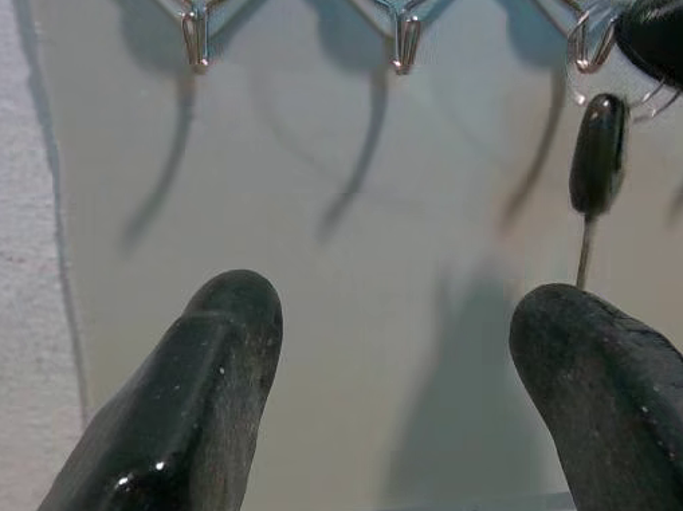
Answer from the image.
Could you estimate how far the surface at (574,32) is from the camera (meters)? 0.181 m
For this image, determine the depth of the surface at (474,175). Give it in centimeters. 19.0 cm
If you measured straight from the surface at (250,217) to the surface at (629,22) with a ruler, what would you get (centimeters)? 12.4 cm
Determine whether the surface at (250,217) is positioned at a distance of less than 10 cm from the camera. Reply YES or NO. NO
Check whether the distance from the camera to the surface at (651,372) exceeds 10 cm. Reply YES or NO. NO
